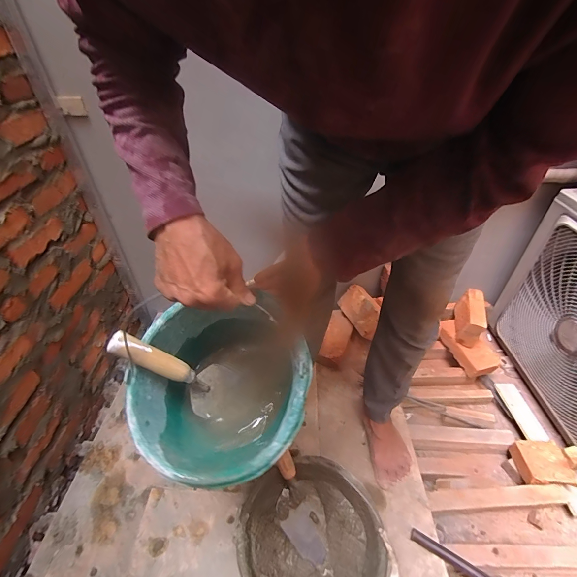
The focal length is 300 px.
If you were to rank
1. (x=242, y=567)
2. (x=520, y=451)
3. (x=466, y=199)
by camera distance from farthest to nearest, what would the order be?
1. (x=520, y=451)
2. (x=242, y=567)
3. (x=466, y=199)

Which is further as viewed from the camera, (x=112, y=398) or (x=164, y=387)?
(x=112, y=398)

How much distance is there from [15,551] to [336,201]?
0.930 m

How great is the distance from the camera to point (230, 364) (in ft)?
1.907

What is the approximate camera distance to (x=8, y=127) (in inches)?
25.07

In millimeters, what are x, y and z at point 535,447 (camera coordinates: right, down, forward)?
(619, 397, 763)

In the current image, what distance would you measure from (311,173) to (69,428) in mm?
846

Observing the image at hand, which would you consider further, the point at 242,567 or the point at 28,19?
the point at 28,19

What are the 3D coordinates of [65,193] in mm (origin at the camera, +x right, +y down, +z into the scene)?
(-581, -249, 795)

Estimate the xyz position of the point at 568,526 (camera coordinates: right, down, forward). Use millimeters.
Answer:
(652, 552, 708)

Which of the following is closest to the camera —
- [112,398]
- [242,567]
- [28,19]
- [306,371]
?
[306,371]

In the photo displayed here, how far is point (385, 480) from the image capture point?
0.726 meters

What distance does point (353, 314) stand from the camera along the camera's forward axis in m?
1.026

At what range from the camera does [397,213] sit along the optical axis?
35.4 centimetres

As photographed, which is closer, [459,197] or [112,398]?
[459,197]

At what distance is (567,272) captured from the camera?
78.4 centimetres

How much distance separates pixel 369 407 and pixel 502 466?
404mm

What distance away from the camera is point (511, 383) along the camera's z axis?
0.963 metres

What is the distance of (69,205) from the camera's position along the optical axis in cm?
80.2

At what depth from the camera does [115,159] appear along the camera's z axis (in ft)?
2.894

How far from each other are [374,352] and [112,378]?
0.793 metres

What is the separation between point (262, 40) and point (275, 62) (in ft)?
0.059

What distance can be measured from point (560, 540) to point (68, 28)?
1.611 meters
